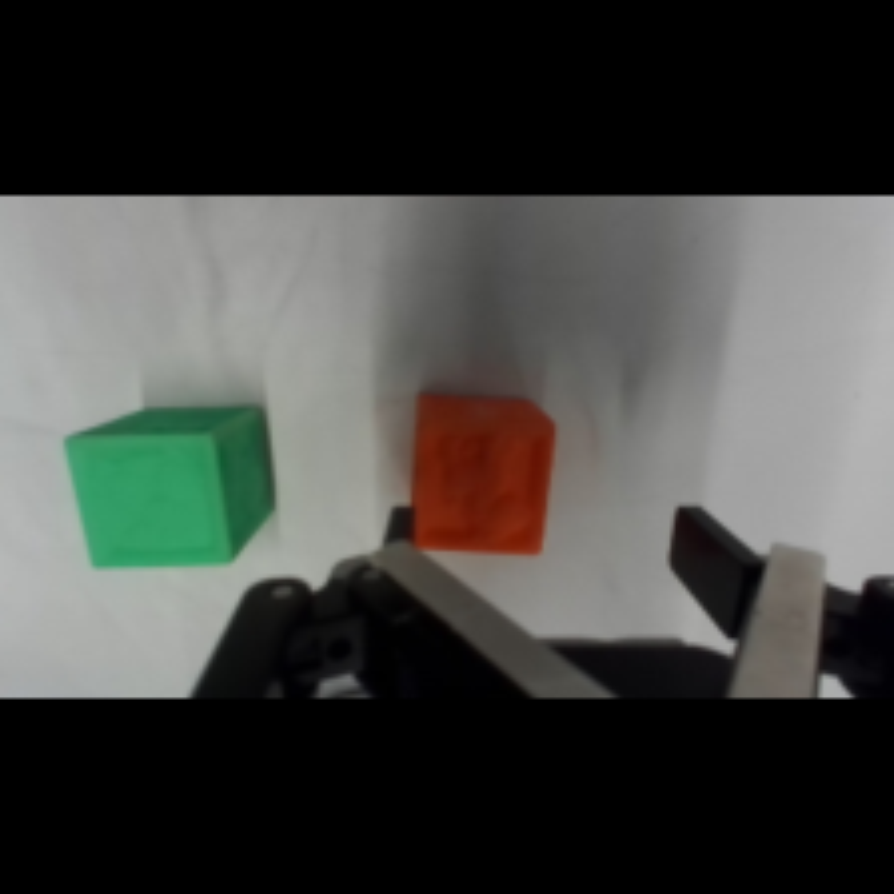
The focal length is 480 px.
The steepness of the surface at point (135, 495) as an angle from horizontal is 2°.
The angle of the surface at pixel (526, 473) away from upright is 85°.
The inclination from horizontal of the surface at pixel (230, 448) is 87°.
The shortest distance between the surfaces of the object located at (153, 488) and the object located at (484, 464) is 7.0 cm.
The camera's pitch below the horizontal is 76°.
